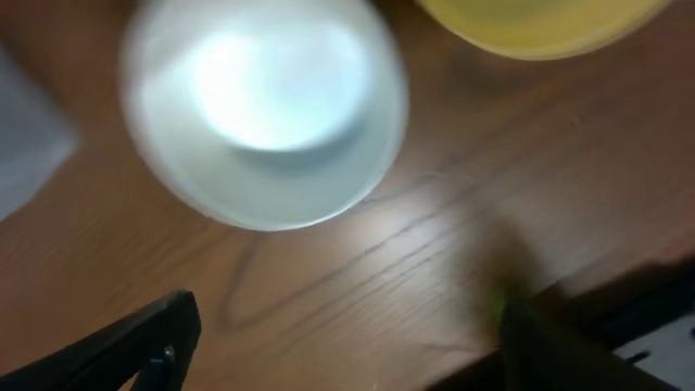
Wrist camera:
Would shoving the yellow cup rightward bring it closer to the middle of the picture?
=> No
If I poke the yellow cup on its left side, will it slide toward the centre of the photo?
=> No
